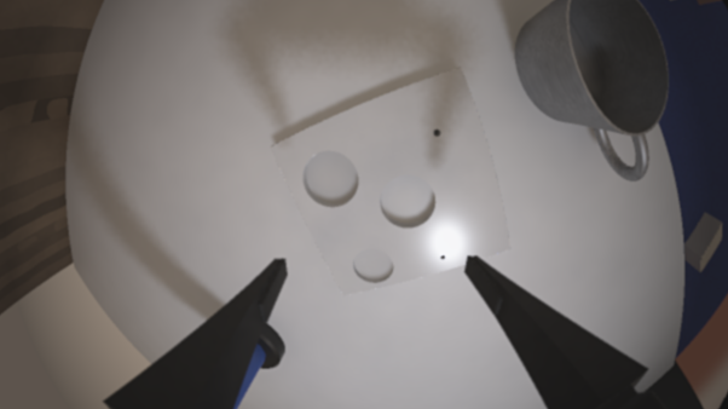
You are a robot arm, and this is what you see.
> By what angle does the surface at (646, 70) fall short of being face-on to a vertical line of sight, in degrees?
89
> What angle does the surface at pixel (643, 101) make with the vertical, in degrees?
1
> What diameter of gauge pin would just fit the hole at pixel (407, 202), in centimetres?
4
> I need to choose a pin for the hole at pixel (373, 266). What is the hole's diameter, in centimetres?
3
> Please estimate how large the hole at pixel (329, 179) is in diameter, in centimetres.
4
